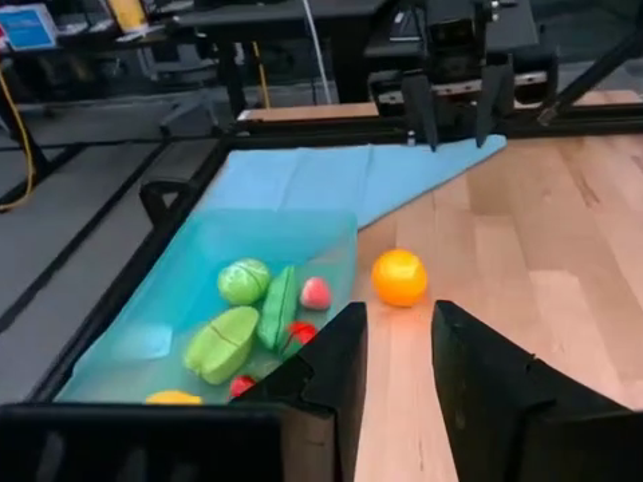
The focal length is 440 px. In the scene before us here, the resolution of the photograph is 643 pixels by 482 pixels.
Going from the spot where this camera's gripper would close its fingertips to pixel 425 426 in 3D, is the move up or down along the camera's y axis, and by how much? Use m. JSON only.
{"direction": "down", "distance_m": 0.126}

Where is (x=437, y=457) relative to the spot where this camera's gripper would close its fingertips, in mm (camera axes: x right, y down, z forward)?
(66, 141, 205)

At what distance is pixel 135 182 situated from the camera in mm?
2530

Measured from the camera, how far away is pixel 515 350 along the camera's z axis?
7.3 centimetres

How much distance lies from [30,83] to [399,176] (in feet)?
12.49

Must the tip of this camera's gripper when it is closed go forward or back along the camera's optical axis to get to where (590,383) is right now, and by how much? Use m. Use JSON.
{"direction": "forward", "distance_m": 0.227}

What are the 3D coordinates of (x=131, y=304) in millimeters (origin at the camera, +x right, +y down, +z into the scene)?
(-173, 59, 415)

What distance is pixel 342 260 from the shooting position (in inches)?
19.60

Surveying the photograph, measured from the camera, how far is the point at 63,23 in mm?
2024

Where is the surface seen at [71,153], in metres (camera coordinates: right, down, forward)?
(-1.594, -0.562, 2.930)

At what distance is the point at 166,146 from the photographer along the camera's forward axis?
9.192 feet

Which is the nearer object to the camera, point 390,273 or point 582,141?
point 390,273

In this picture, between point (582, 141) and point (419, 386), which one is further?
point (582, 141)

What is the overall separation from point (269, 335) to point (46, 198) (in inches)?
102.69

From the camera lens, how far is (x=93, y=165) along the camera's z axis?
2793 millimetres

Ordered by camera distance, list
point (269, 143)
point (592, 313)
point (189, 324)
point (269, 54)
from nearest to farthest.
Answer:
point (592, 313), point (189, 324), point (269, 143), point (269, 54)

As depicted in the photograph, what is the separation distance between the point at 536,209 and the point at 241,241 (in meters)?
0.36

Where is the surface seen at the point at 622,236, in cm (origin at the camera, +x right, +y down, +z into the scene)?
(34.3, -0.5, 46.2)

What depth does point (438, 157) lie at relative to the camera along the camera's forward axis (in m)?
0.64

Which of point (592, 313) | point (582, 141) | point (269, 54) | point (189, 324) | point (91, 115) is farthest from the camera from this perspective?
point (91, 115)

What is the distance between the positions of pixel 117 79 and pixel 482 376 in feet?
13.26

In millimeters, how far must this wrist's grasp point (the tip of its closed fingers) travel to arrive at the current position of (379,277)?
316

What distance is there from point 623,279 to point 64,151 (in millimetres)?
3261

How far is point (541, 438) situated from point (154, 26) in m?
2.23

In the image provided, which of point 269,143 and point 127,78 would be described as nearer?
point 269,143

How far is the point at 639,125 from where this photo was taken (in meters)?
0.62

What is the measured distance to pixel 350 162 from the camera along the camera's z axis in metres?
0.67
